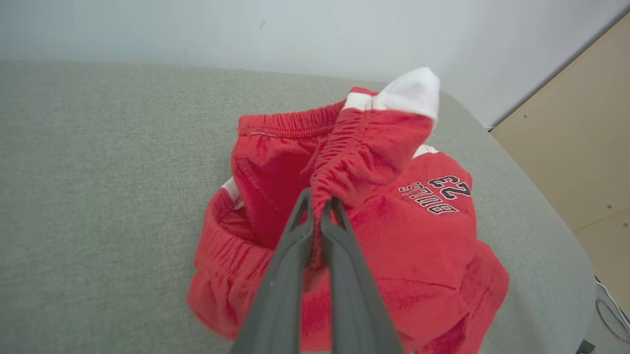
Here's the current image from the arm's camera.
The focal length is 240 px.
Input: From the camera's point of view, how much farther is the pale wooden panel at <576, 132> than the spot at pixel <376, 104>, in centimeters?
Output: 72.2 cm
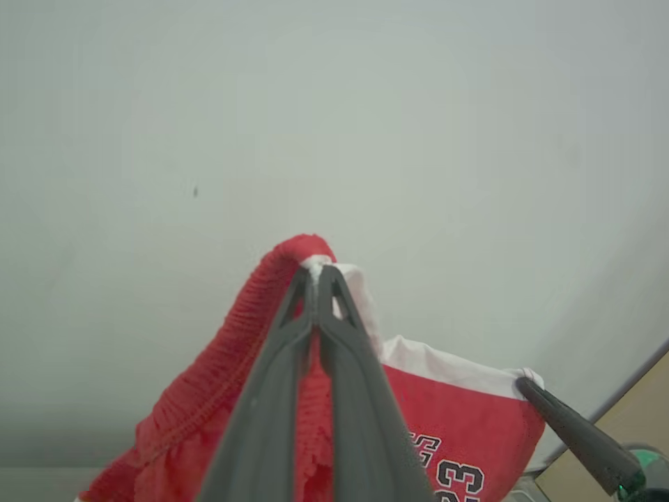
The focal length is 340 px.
Input: From the camera's point of view, how much farther is the spot at pixel <453, 199> than the pale plain wall at <214, 139>, in centimeters?
Output: 12.8 cm
